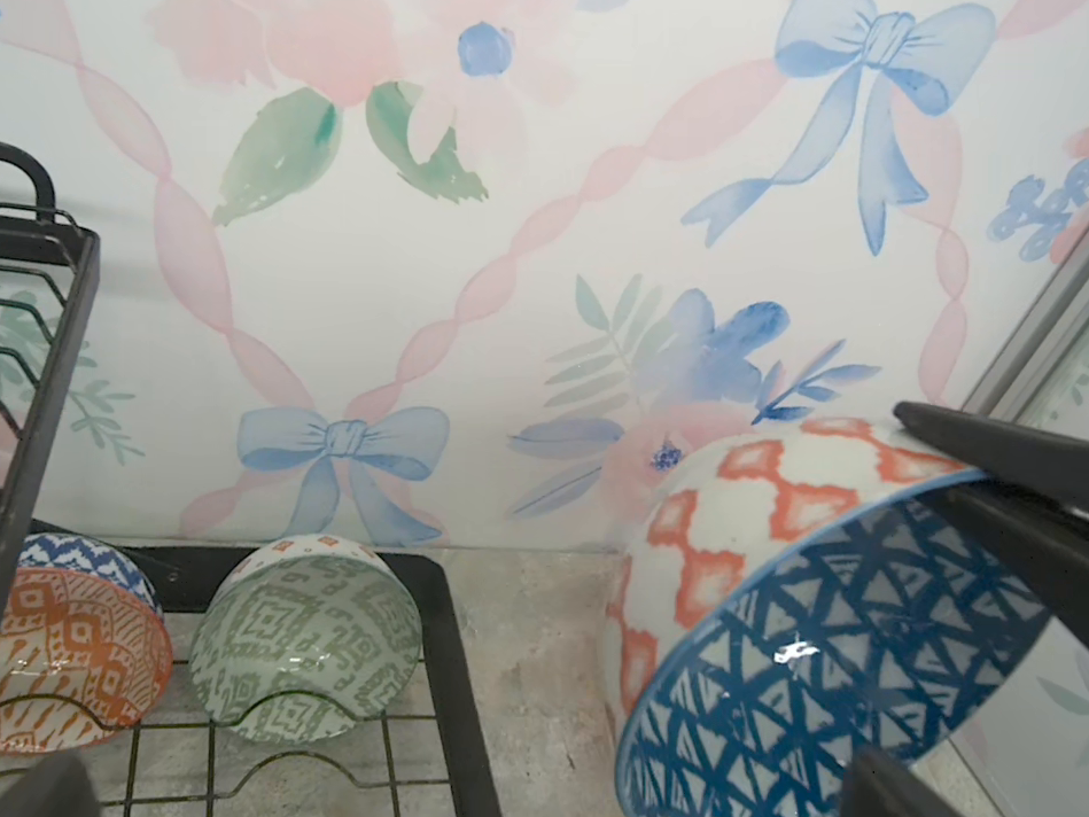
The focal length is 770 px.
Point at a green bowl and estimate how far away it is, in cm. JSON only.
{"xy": [309, 656], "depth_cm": 44.8}
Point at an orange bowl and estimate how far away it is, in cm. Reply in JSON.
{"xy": [33, 656], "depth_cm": 40.0}
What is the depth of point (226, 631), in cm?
42.0
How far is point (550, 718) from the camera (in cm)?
48.8
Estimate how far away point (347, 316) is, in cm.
48.3
